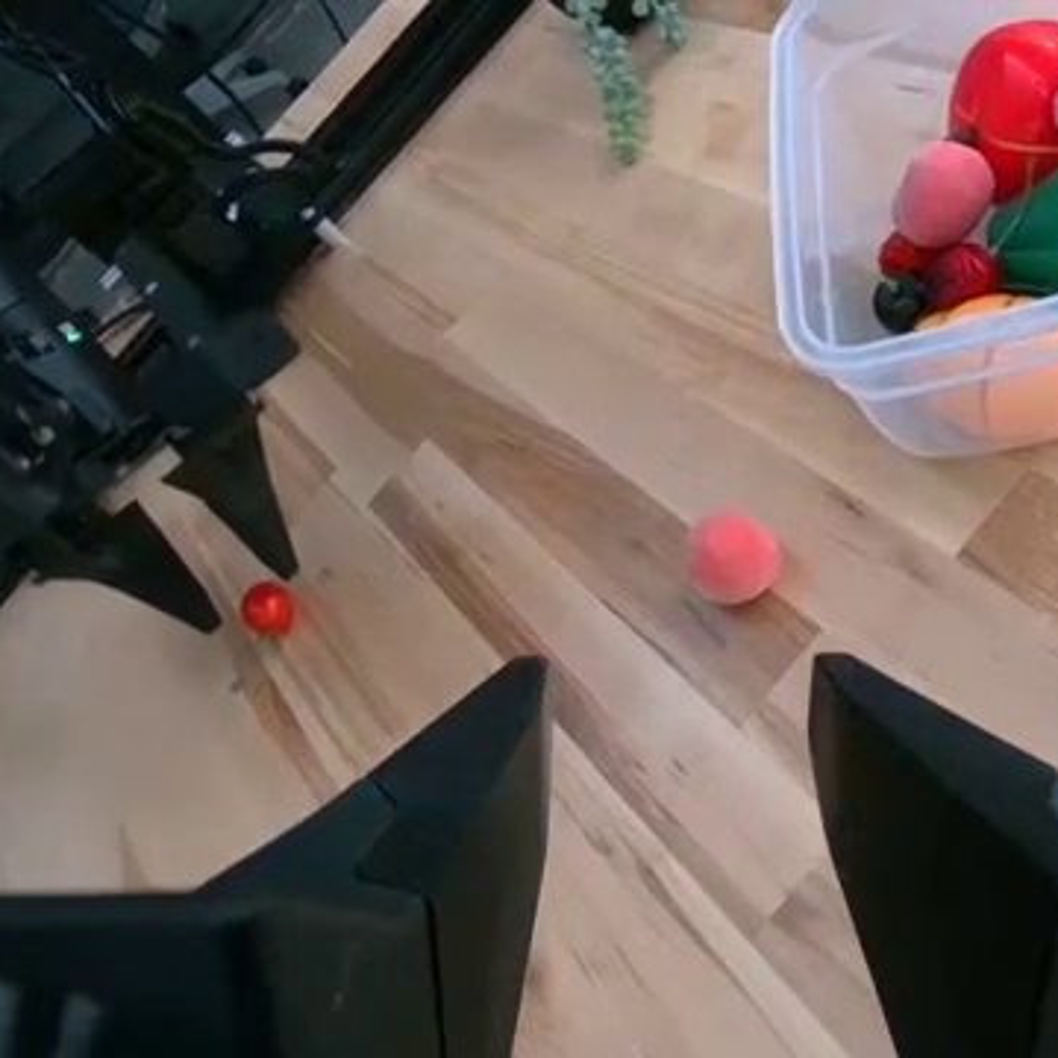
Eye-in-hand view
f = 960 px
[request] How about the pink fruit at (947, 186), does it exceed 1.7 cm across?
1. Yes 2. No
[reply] 1
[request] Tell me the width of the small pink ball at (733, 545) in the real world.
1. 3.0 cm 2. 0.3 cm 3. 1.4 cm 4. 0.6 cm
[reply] 1
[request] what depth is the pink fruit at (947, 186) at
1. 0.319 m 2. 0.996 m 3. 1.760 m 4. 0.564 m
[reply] 1
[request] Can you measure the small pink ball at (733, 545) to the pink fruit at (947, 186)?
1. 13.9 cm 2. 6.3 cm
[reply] 1
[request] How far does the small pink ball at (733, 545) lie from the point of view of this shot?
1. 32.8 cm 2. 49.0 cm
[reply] 1
